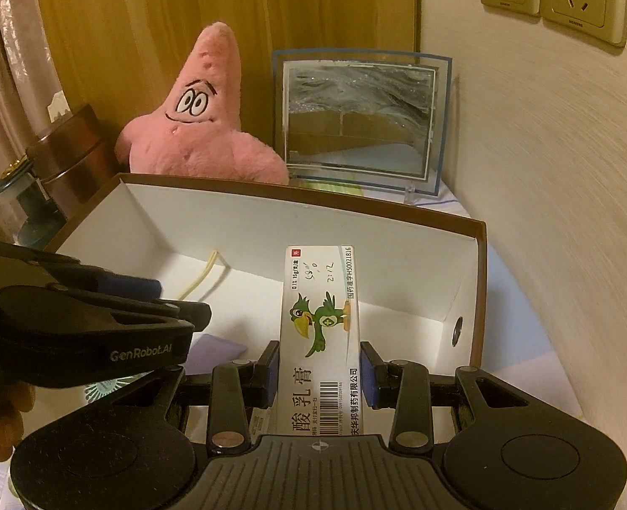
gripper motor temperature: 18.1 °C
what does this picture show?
a gripper holding a small printed carton above an open white bin, with a pink plush toy in the background.

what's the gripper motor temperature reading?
18.1 °C

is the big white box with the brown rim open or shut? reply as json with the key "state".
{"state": "open"}

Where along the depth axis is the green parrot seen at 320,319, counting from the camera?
It's roughly 0.137 m from the lens.

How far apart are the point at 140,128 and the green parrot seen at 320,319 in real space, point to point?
They're about 0.341 m apart.

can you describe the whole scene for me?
a black gripper is holding a slim white medicine box with a cartoon bird on it, over an open white box with a brown rim. behind that there's a pink starfish plush and a framed panel with a blue edge, and some dark containers sit off to the left. there's a pale wall on the right with outlets near the top.

